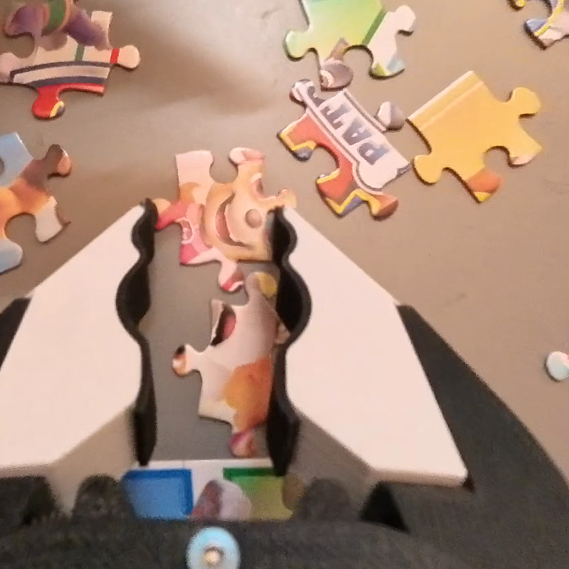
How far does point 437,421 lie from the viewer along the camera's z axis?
2.99 inches

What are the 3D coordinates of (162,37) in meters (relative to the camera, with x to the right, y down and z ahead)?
(-0.047, -0.093, 0.155)

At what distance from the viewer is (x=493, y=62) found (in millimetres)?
178

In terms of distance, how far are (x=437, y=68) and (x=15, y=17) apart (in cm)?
15.9

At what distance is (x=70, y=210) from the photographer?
0.477 ft

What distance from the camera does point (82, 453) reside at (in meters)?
0.063

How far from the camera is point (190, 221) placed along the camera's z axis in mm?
152

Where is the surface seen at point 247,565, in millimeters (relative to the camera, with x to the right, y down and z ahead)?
(-5, 31, 52)

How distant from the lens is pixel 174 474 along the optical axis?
0.479 feet

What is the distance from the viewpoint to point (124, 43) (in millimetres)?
152

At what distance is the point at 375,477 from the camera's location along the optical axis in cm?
6.8

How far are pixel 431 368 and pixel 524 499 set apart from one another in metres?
0.023

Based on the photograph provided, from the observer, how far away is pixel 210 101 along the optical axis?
157mm

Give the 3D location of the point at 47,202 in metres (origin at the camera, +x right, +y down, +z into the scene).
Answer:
(-0.084, -0.029, 0.143)
